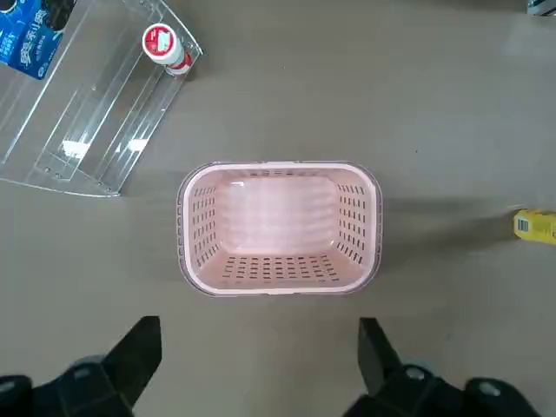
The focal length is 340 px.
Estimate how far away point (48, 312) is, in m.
0.67
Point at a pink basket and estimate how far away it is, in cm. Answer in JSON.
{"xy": [267, 228], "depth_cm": 66.6}
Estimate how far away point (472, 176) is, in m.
0.67
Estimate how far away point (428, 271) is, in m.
0.69
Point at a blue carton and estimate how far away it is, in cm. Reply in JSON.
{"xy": [31, 23], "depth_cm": 38.0}
